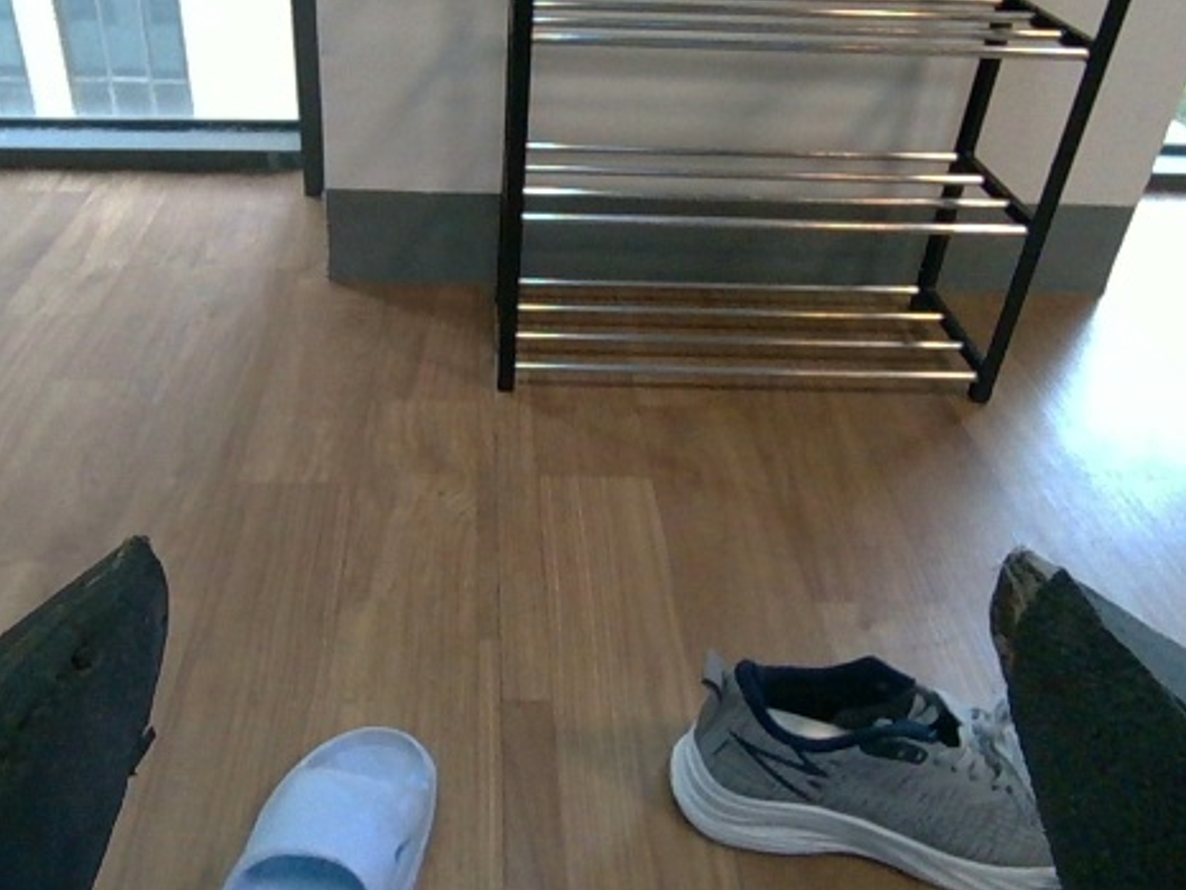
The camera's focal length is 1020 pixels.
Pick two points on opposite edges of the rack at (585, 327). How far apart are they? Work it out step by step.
Real span ≈ 46.7 cm
Edge pixels: (508, 55), (1104, 68)
Apparent span = √((1104 - 508)² + (68 - 55)²) = 596 px
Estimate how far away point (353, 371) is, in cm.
103.7
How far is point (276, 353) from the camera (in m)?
1.07
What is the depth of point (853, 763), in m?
0.59
